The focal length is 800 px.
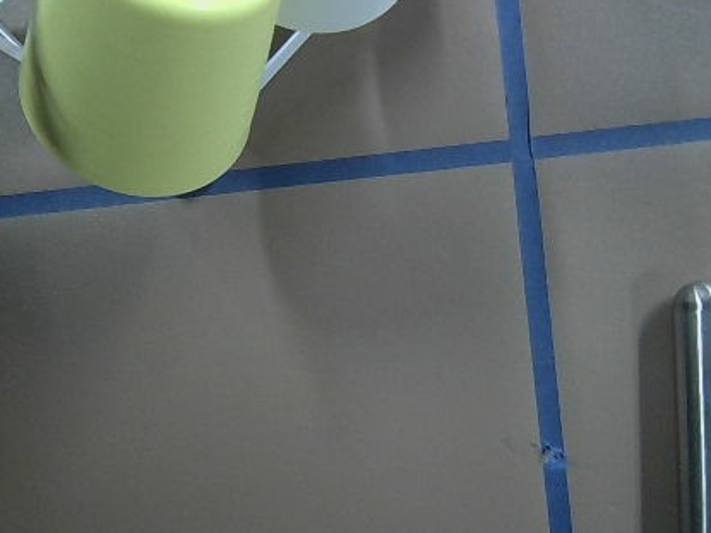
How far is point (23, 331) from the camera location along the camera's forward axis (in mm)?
352

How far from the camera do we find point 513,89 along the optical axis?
35.0 cm

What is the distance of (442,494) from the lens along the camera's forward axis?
0.344 m

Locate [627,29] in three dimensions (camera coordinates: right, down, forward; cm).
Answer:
(11.8, -10.2, 34.9)

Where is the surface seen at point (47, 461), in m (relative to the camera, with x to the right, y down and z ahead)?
(-0.136, 0.086, 0.349)

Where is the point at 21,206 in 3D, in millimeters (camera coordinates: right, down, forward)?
(-147, -26, 354)

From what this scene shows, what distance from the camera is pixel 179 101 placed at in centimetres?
22.2

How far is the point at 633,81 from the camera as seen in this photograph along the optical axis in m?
0.348

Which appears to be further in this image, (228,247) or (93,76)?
(228,247)

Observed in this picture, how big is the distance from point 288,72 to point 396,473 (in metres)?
0.182

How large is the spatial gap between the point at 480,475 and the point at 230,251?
0.483 ft

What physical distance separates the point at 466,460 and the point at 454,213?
108mm

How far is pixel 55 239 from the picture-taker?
1.158 ft

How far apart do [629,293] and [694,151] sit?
0.067 meters

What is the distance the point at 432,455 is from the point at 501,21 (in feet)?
0.626

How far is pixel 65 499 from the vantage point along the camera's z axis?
1.144ft

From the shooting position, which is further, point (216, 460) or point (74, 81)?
point (216, 460)

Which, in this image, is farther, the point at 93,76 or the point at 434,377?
the point at 434,377

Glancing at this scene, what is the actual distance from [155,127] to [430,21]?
0.166 m

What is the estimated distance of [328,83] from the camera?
35.2 cm

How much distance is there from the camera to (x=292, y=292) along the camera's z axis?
0.349 meters
